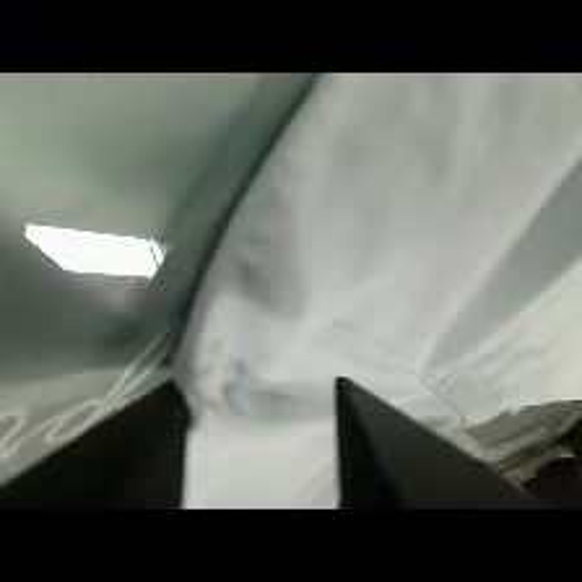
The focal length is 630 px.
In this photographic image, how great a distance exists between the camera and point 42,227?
0.387 ft
